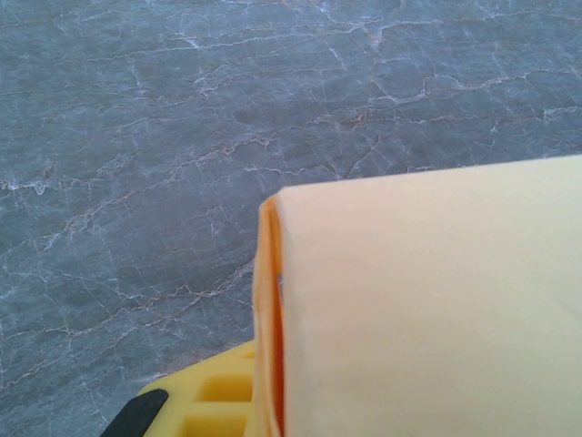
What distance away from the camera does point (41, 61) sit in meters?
0.226

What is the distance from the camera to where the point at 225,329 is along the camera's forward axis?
0.171 m

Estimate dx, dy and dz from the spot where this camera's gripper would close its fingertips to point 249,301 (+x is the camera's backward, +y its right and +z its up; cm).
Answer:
(-8.4, -2.0, -0.6)

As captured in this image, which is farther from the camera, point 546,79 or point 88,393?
point 546,79

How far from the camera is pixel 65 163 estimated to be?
0.197 metres

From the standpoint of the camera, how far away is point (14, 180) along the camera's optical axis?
0.621ft

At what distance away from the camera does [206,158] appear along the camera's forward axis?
0.689 ft

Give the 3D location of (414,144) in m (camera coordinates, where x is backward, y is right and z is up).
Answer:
(-0.234, 0.084, 0.049)

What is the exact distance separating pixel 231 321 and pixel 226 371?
0.342 ft

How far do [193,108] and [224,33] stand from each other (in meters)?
0.074

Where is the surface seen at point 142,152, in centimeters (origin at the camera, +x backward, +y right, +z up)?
(-20.6, -8.3, 3.9)

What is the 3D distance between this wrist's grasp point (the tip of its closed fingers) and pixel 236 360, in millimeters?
22

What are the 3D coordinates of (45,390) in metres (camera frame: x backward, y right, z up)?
(-0.151, -0.103, -0.073)

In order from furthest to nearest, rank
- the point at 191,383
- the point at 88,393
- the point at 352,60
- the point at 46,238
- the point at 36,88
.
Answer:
the point at 352,60 → the point at 36,88 → the point at 46,238 → the point at 88,393 → the point at 191,383

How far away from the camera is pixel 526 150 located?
0.804 ft

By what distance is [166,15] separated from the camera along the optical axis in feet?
0.845

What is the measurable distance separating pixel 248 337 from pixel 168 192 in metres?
0.090

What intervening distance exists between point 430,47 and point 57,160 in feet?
0.899

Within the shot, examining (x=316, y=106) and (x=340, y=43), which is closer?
(x=316, y=106)

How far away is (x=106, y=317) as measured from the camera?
0.166 metres

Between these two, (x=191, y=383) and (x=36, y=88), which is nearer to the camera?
(x=191, y=383)

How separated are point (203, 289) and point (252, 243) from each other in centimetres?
3.5

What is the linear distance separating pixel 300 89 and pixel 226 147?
0.227 feet

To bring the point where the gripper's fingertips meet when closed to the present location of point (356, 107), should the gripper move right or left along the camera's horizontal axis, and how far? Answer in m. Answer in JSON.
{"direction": "right", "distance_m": 0.046}

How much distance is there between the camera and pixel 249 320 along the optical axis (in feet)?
0.571

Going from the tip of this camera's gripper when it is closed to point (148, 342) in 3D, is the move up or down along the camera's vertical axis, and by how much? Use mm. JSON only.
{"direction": "down", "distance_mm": 22}

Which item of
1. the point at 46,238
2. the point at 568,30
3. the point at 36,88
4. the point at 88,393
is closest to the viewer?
the point at 88,393
